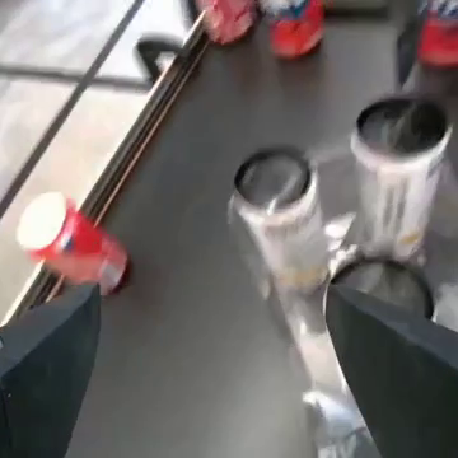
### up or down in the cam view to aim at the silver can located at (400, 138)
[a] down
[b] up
b

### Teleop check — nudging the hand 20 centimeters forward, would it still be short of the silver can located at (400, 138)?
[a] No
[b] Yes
a

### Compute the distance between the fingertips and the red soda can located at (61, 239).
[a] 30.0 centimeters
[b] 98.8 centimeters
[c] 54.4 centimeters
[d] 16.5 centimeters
a

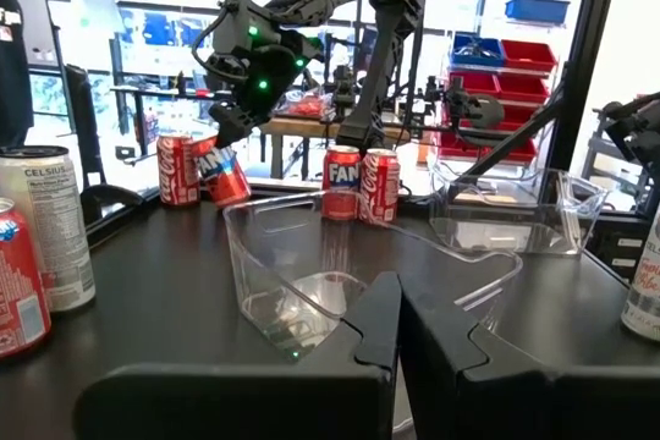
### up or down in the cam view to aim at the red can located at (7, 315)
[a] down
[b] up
a

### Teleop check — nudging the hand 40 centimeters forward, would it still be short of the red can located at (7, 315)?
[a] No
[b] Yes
a

